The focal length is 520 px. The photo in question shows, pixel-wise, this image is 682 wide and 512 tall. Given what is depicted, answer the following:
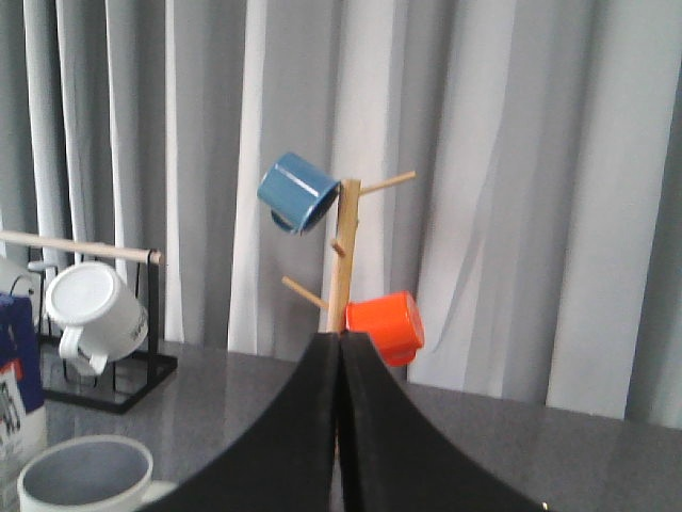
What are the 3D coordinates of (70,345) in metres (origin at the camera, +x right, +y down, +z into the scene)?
(-0.279, 0.106, 0.555)

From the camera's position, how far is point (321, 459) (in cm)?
6.7

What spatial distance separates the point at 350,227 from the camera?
1.832ft

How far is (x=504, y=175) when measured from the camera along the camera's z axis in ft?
2.072

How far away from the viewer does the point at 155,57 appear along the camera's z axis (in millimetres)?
743

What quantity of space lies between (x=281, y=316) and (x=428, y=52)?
1.336 ft

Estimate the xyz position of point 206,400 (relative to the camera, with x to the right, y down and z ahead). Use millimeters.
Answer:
(-159, 191, 642)

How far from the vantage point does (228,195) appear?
76.2 centimetres

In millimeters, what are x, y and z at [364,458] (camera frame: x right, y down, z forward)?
(4, 27, 68)

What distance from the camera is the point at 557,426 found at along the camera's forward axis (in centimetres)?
64.9

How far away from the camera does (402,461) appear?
0.067 metres

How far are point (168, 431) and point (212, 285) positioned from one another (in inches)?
10.40

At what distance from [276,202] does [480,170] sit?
25.2 centimetres

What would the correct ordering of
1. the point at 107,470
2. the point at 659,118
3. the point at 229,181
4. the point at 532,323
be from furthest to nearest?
the point at 229,181 → the point at 532,323 → the point at 659,118 → the point at 107,470

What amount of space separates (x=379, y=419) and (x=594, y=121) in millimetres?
626

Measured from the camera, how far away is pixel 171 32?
2.274 feet

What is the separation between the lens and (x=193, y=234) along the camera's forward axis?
2.522 feet

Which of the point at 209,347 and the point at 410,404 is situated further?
the point at 209,347

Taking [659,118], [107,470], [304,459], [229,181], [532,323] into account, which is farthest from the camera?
[229,181]

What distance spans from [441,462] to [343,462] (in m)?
0.034

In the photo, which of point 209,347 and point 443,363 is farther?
point 209,347

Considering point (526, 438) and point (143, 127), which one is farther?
point (143, 127)

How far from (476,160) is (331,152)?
19.3cm
